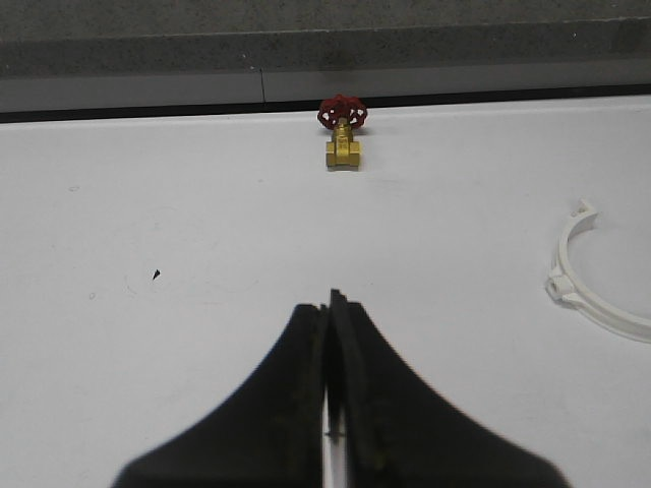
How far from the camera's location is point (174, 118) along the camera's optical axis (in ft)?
1.867

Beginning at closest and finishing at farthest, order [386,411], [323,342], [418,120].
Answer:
[386,411]
[323,342]
[418,120]

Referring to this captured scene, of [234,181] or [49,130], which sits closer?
[234,181]

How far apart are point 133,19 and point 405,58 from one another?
0.285 metres

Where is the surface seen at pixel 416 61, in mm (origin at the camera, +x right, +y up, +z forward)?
(96, 170, 532)

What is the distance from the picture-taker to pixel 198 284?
1.347 ft

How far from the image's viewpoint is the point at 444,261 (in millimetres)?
420

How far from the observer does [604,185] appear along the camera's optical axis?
0.475 meters

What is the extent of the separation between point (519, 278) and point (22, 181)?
18.81 inches

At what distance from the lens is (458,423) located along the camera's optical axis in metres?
0.070

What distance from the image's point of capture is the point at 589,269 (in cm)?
40.9

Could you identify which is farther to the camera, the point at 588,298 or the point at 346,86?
the point at 346,86

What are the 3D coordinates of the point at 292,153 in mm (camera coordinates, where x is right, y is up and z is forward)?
(-36, 72, 524)

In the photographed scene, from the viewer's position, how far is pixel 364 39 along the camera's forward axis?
1.666 feet

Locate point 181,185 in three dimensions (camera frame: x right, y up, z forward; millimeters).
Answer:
(-143, 36, 494)

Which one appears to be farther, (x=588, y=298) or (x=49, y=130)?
(x=49, y=130)

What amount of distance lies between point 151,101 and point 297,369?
540 mm

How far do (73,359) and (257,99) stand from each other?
1.093 feet

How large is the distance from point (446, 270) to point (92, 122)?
42.4 cm

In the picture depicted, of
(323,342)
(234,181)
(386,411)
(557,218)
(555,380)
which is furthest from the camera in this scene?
(234,181)

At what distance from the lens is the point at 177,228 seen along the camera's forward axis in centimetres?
45.5

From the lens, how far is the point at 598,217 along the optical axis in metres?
0.448

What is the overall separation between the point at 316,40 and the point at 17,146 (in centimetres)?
34.0
